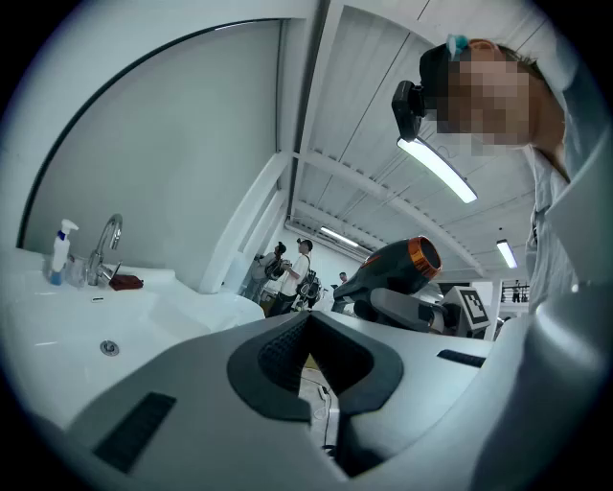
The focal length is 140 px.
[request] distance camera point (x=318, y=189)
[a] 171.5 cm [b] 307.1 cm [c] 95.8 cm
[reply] [b]
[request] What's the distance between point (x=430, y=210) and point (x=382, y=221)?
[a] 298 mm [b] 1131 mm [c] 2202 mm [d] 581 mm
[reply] [b]
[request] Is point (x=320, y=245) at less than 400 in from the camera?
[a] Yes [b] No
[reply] [a]
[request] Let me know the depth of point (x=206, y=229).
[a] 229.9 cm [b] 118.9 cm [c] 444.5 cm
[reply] [b]
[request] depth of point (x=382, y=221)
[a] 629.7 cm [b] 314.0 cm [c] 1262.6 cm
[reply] [b]
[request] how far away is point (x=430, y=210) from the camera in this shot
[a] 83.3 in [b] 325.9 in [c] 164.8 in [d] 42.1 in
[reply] [a]
